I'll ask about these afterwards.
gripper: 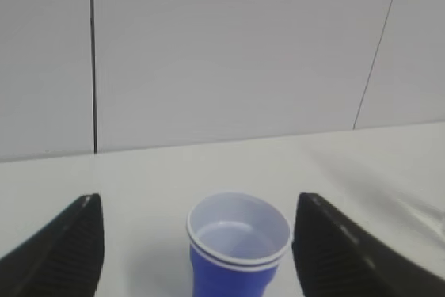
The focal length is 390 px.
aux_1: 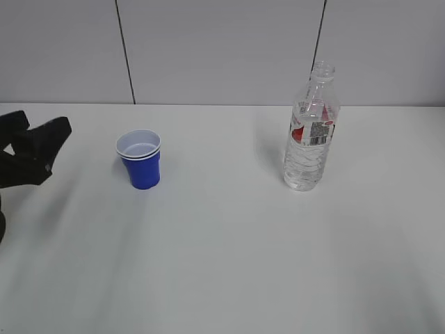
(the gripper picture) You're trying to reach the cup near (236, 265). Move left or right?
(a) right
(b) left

(a) right

